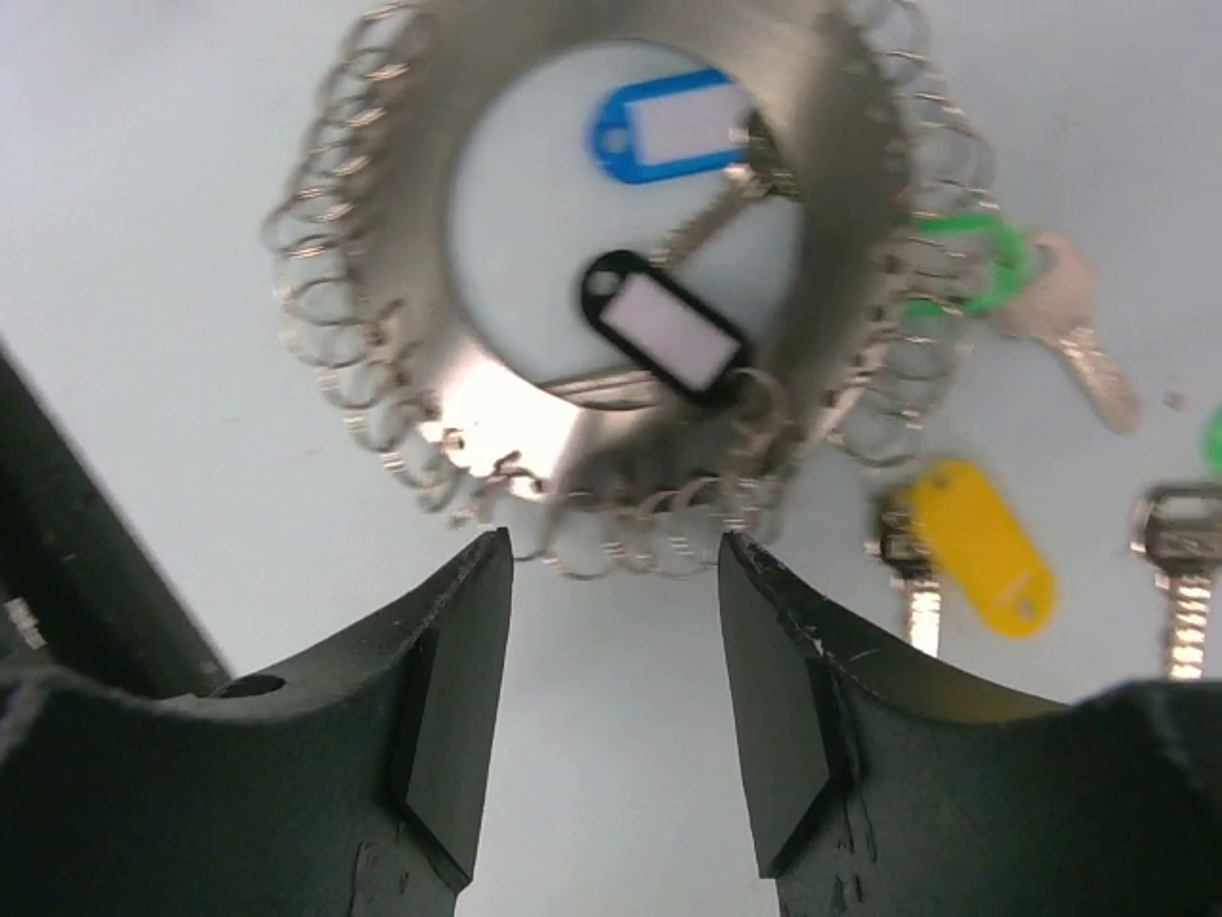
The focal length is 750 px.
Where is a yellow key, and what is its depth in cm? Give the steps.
Position in the image: (982, 549)
Edge pixels: (929, 472), (1037, 632)
Size in the image = √((1037 - 929)² + (632 - 472)²) = 193 px
Actual size ≈ 4.9 cm
Distance = focal length · actual size / size in the image = 750 · 4.9 / 193 = 19.0 cm
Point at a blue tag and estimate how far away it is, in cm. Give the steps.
Position in the image: (663, 128)
Edge pixels: (591, 143), (748, 112)
Size in the image = √((748 - 591)² + (143 - 112)²) = 160 px
Actual size ≈ 3.8 cm
Distance = focal length · actual size / size in the image = 750 · 3.8 / 160 = 17.8 cm
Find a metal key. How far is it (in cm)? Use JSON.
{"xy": [1051, 314], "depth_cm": 17.9}
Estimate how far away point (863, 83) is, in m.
0.17
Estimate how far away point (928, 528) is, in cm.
18.2
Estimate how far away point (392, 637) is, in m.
0.09
